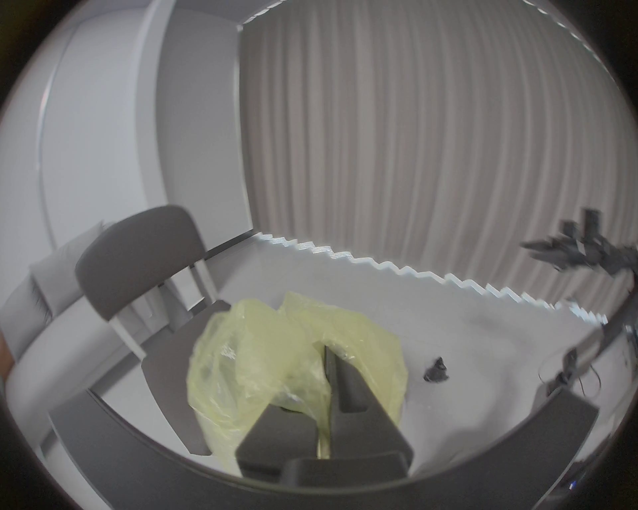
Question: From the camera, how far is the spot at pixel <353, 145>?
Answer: about 1.18 meters

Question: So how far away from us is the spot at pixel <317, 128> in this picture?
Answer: about 1.25 meters

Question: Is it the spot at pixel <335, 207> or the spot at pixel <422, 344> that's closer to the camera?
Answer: the spot at pixel <422, 344>

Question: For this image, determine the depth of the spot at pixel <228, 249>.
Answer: about 1.94 meters

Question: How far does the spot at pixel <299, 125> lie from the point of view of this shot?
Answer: about 1.30 meters

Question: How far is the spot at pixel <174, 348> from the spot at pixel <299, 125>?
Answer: about 1.73 meters

